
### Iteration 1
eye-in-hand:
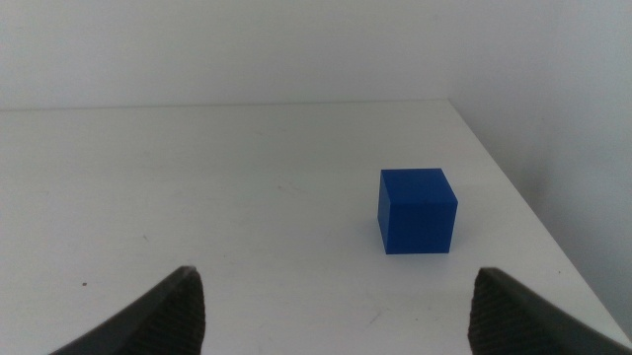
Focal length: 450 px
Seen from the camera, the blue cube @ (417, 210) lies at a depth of 34.1cm.

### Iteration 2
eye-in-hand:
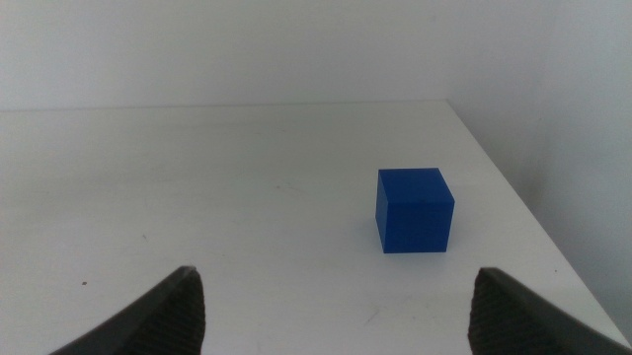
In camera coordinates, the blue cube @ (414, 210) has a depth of 34.2cm.
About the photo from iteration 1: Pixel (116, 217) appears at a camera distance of 40.9cm.

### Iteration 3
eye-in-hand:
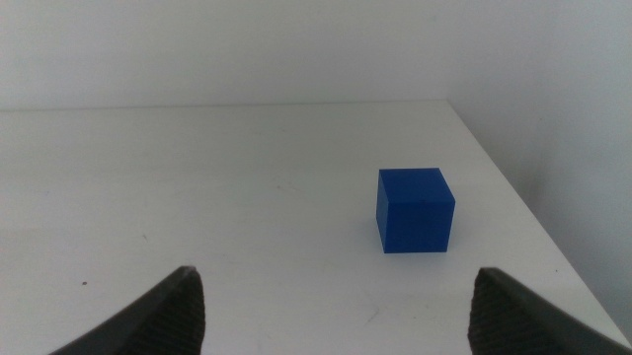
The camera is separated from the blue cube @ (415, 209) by 34.1cm.
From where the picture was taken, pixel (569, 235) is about 56.8cm away.

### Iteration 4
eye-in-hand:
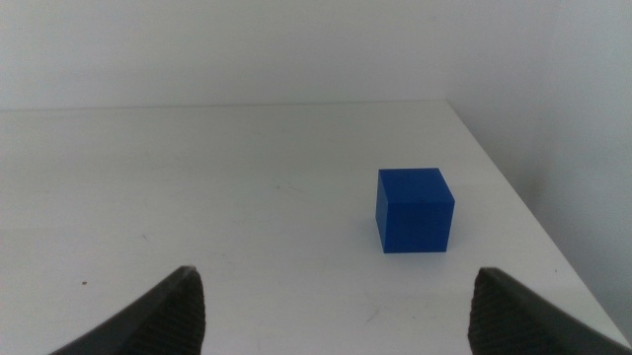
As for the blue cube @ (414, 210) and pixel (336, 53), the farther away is pixel (336, 53).
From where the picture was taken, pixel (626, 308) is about 46.1cm away.
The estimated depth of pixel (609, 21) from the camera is 48.6cm.
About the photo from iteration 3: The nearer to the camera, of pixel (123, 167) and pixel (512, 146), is pixel (123, 167).
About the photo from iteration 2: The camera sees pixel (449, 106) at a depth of 63.0cm.
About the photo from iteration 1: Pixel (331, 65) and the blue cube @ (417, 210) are 33.1cm apart.
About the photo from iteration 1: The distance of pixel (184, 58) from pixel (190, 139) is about 13.2cm.
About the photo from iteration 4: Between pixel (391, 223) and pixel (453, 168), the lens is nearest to pixel (391, 223).
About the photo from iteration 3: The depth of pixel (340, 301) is 32.3cm.
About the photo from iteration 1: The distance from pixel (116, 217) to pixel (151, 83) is 27.1cm.
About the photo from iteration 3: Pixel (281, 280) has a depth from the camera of 34.1cm.
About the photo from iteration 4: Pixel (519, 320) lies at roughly 9.3cm from the camera.
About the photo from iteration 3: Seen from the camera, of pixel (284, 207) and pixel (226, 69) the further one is pixel (226, 69).
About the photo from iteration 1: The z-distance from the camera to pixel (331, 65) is 61.3cm.
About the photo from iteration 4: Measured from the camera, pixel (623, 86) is 46.6cm away.
